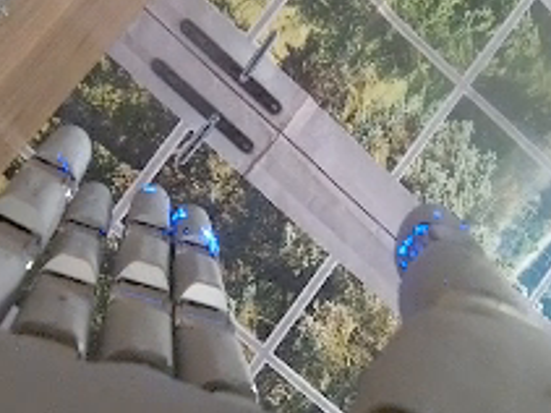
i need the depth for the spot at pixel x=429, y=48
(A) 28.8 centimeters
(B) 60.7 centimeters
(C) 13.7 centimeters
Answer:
(B)
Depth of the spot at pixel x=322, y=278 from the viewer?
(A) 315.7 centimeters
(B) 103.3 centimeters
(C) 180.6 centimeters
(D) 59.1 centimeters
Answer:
(D)
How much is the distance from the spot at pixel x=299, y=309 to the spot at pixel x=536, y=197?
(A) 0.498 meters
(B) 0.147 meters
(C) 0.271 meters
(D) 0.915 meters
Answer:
(C)
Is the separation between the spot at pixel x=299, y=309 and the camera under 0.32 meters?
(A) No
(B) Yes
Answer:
(A)
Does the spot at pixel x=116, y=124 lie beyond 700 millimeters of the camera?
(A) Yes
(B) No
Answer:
(B)
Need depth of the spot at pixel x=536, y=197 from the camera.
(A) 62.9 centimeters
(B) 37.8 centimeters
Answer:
(A)
